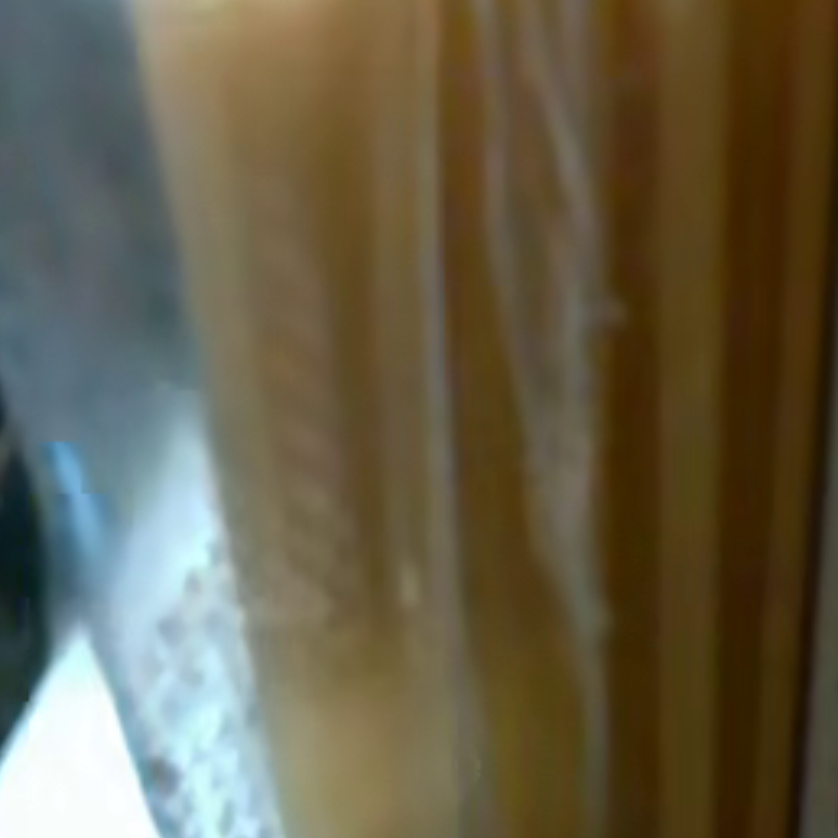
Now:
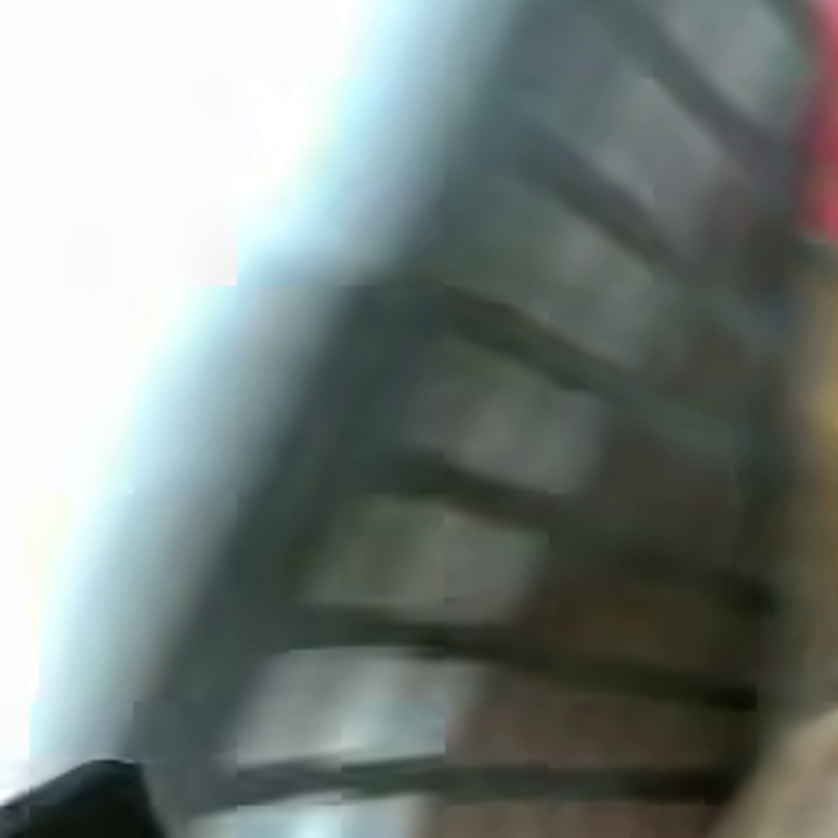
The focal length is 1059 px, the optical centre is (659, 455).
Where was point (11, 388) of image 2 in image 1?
hidden
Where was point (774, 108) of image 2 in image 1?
out of view
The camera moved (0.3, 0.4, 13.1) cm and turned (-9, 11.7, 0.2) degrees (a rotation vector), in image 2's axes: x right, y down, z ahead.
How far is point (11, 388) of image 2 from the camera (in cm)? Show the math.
Match in image 1: hidden, so can't triangulate
Depth ~ 24.0 cm
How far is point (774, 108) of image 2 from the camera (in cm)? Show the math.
Match in image 1: out of view, so can't triangulate
Depth ~ 27.9 cm
